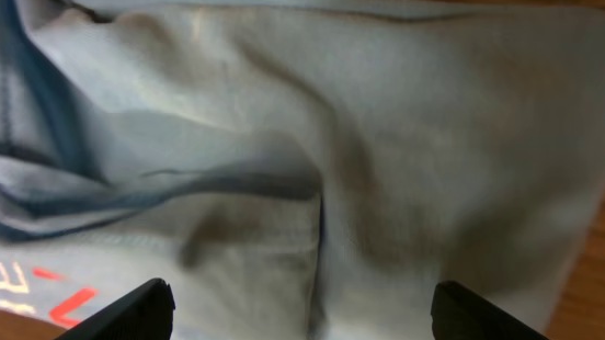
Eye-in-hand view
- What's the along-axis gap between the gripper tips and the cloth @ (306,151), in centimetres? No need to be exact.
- About 5 cm
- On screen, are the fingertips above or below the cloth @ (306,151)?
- Below
